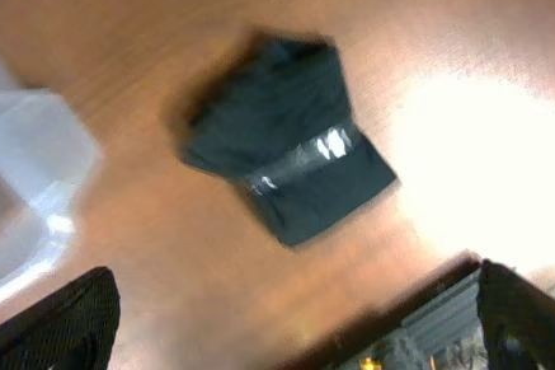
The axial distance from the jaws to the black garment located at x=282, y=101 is 25 cm.
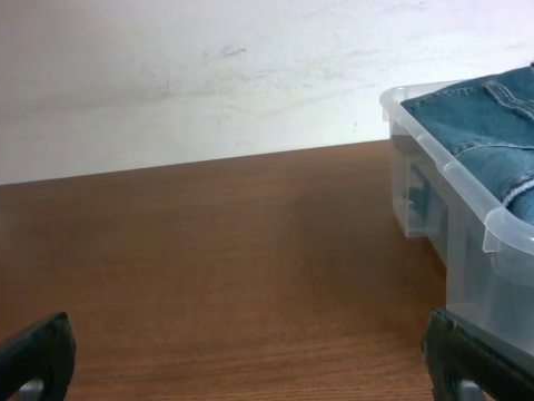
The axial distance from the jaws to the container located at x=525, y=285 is 8 cm.
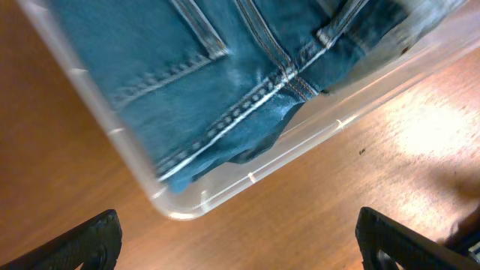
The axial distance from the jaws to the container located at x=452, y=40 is 28 cm.
